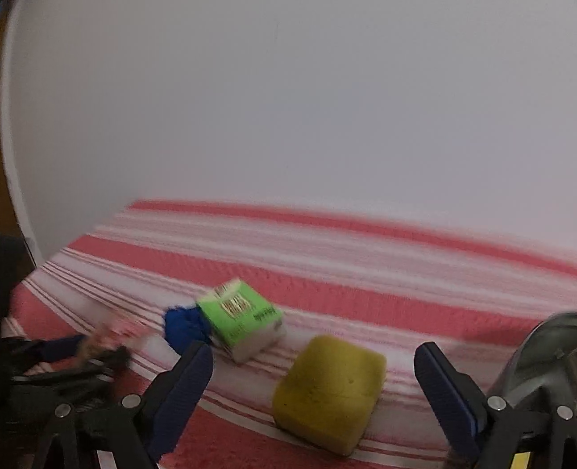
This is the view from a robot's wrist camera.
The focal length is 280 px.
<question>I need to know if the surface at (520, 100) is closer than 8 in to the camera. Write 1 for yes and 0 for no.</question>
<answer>0</answer>
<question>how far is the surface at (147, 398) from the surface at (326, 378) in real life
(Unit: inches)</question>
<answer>4.1</answer>
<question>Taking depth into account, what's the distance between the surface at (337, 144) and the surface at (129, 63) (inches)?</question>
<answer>18.4</answer>
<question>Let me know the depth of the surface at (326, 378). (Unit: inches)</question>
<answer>5.6</answer>
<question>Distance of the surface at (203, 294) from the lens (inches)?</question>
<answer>10.8</answer>
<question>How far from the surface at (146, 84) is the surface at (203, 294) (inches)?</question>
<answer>17.6</answer>
